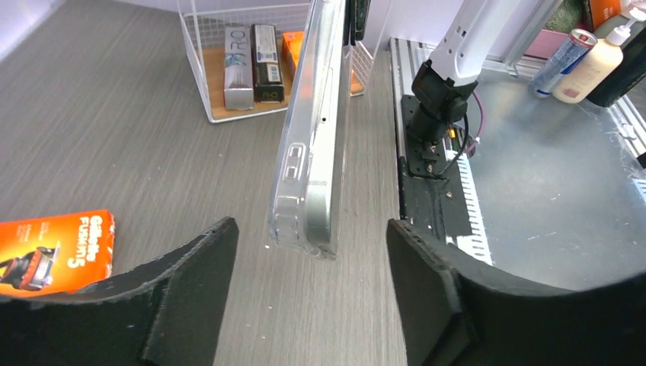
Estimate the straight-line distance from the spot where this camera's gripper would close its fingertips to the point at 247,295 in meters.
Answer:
0.301

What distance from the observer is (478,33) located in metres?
0.416

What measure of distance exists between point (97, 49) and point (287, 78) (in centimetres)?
36.8

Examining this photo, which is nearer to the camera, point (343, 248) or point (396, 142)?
point (343, 248)

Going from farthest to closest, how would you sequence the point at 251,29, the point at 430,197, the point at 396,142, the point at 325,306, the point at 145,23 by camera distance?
1. the point at 145,23
2. the point at 251,29
3. the point at 396,142
4. the point at 430,197
5. the point at 325,306

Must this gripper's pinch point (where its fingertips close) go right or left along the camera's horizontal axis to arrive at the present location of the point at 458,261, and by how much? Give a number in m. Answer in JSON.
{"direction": "right", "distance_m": 0.042}

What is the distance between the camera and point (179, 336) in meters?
0.085

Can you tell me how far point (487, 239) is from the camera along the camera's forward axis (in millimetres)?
505

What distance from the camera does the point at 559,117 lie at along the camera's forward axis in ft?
2.329

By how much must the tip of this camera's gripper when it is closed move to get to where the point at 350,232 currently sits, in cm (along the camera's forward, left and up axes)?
(33.2, -4.4, -5.2)

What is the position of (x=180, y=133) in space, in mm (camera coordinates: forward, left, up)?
(538, 233, 83)

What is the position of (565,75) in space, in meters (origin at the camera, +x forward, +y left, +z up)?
(0.696, -0.519, 0.230)

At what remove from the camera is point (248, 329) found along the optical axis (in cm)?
38.8

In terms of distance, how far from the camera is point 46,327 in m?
0.047

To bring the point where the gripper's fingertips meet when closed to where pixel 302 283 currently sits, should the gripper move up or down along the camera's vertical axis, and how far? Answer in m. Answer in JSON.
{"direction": "down", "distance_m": 0.111}

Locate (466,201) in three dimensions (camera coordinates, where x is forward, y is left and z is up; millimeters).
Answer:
(541, -237, -30)

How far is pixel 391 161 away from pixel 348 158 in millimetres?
77

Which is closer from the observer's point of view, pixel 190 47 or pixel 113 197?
pixel 113 197

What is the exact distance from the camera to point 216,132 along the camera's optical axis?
1.806 feet

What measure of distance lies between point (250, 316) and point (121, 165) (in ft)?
0.976

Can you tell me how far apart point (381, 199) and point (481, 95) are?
38.2cm

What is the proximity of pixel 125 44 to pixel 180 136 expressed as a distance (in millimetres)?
274

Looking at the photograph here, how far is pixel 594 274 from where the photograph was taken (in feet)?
1.629

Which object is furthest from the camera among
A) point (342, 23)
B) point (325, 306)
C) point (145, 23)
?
point (145, 23)

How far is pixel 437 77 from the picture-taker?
483mm

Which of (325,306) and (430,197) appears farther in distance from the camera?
(430,197)

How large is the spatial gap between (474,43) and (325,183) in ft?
1.406
